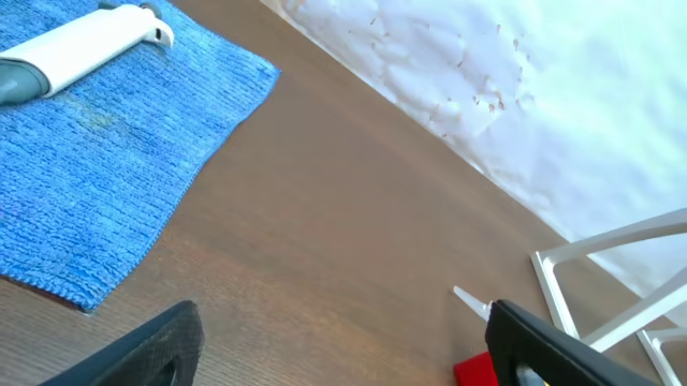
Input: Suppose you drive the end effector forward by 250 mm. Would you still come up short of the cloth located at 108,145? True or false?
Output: False
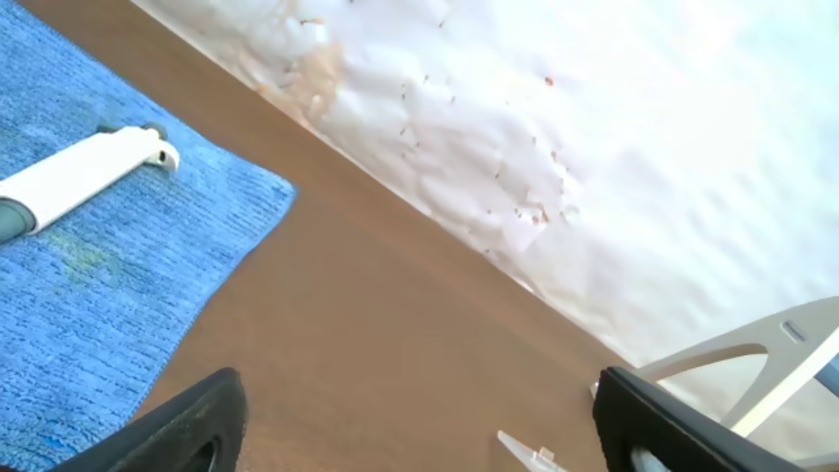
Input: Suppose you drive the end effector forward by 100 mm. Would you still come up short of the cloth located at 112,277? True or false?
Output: True
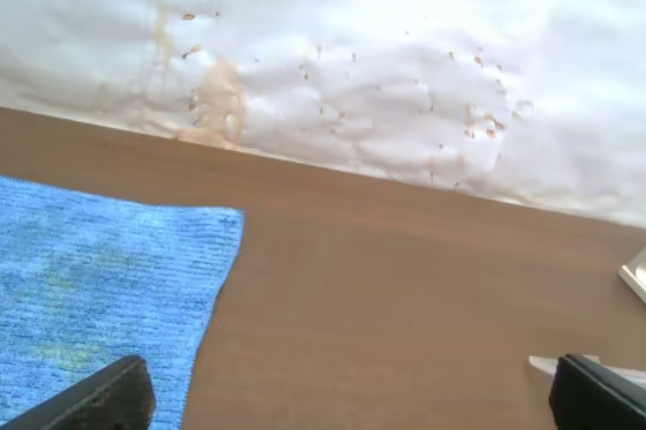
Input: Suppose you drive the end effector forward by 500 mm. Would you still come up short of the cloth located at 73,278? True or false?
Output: False
